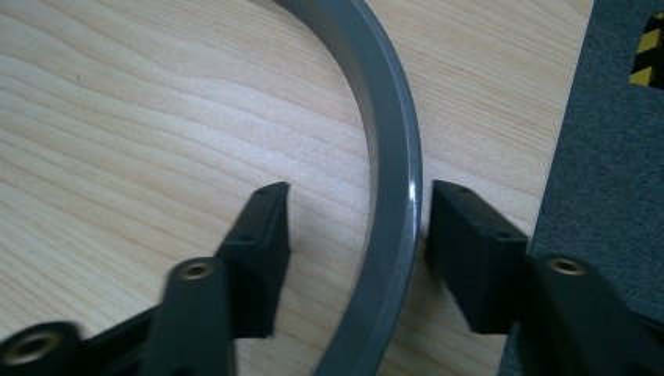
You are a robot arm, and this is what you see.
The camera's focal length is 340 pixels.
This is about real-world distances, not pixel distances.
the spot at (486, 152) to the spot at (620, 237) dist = 36.5 in
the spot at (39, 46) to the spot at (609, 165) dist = 43.7 in
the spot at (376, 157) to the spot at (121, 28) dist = 5.3 in
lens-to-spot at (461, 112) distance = 5.2 in
